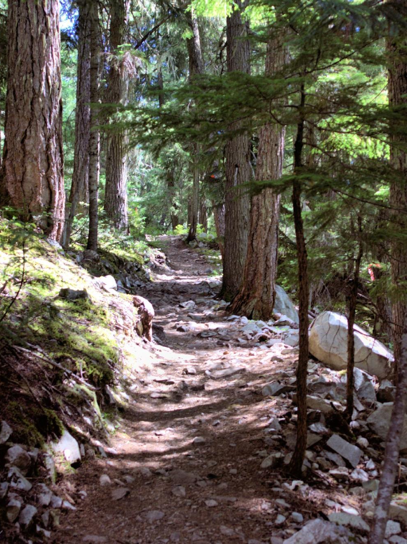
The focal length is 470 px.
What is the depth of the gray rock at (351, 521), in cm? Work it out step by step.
Edge pixels: (327, 515), (369, 527)
Real size ≈ 32.6 cm
Apparent size = sqrt((369 - 327)^2 + (527 - 515)^2) = 44 px
Distance from the camera = focal length * real size / apparent size = 470 * 32.6 / 44 = 348.2 cm
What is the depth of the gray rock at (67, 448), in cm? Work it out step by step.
Edge pixels: (59, 438), (79, 459)
Real size ≈ 25.1 cm
Apparent size = sqrt((79 - 59)^2 + (459 - 438)^2) = 29 px
Distance from the camera = focal length * real size / apparent size = 470 * 25.1 / 29 = 406.8 cm
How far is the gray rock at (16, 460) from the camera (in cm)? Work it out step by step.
Edge pixels: (7, 449), (30, 466)
Real size ≈ 20.5 cm
Apparent size = sqrt((30 - 7)^2 + (466 - 449)^2) = 29 px
Distance from the camera = focal length * real size / apparent size = 470 * 20.5 / 29 = 332.2 cm
